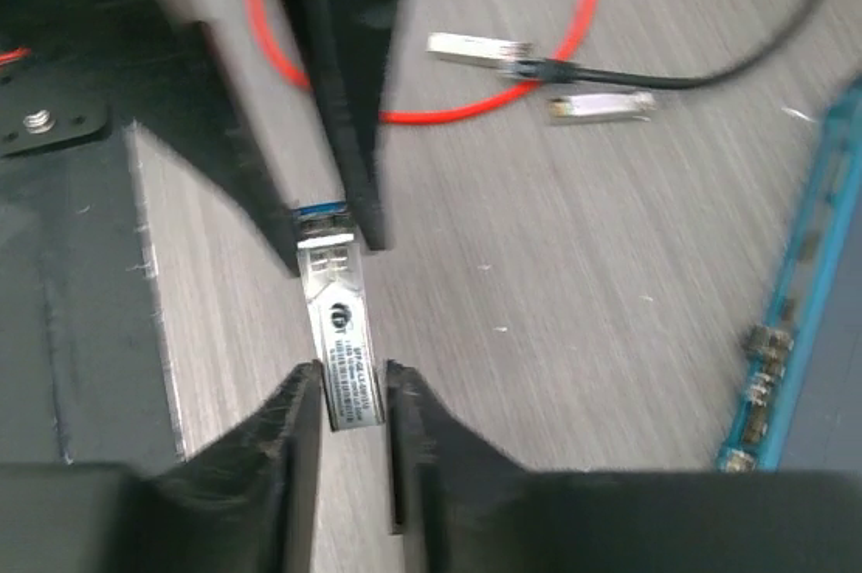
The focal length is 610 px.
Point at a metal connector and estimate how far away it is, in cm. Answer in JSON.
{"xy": [461, 48], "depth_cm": 35.1}
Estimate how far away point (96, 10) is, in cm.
7.8
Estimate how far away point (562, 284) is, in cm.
31.7
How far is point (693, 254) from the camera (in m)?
0.318
